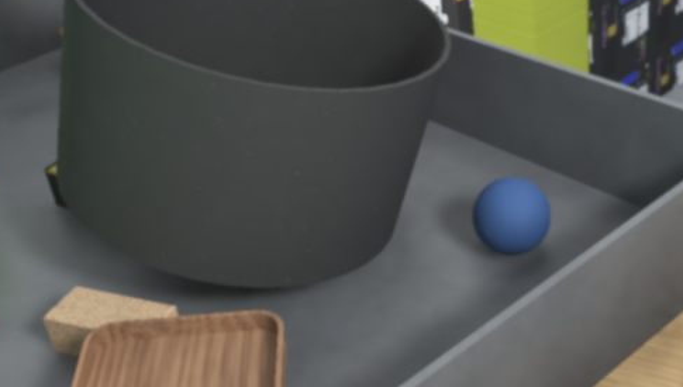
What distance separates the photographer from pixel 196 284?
0.599 m

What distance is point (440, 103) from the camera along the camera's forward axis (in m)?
0.705

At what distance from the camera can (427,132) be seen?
27.89 inches

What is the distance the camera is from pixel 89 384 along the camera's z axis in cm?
50.0

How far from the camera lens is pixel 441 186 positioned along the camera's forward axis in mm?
649

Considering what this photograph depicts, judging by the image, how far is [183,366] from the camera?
0.504m

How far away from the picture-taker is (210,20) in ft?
2.183

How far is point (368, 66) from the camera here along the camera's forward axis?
2.150ft

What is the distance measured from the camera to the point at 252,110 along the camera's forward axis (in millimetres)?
485
